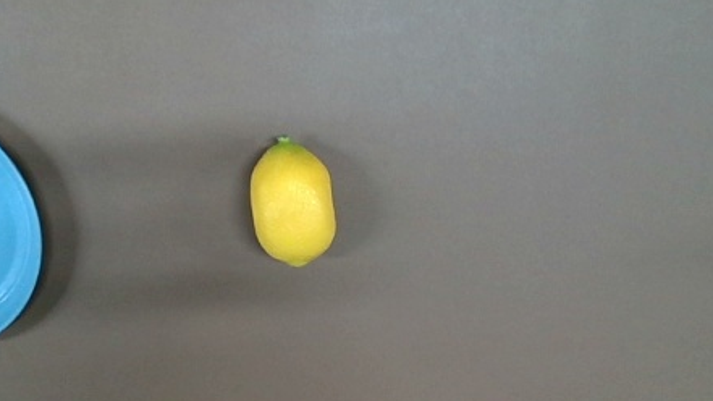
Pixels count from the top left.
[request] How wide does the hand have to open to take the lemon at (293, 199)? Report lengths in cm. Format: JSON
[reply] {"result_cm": 5.7}
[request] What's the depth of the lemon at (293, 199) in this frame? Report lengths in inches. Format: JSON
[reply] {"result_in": 16.7}
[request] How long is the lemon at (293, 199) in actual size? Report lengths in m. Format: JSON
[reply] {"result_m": 0.094}
